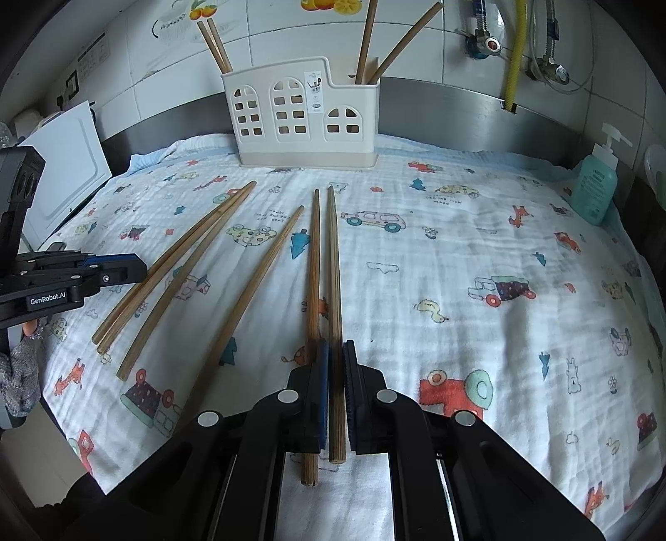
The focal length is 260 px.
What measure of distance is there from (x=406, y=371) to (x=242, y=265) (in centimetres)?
13.3

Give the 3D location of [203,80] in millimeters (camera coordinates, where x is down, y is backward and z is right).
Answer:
(-402, -340, -256)

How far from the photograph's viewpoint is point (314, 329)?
14.1 cm

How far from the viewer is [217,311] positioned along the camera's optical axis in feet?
0.502

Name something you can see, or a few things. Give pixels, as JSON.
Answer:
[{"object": "yellow hose", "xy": [516, 50]}]

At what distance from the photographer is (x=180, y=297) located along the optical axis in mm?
163

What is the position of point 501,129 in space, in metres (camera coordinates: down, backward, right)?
(-0.265, -0.310, 0.291)

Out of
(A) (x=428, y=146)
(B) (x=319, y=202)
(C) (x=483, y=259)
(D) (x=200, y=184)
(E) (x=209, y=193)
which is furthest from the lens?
(A) (x=428, y=146)

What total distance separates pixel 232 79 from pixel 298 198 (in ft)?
0.627

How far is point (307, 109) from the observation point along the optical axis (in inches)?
9.46

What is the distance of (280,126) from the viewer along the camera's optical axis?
0.867ft

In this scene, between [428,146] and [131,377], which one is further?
[428,146]

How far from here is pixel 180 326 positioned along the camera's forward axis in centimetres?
14.6

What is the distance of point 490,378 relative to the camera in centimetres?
11.1

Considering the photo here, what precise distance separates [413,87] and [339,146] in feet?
0.643

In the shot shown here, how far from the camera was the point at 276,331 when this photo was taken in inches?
5.65

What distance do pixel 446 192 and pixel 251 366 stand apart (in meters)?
0.247

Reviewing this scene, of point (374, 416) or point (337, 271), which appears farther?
point (337, 271)
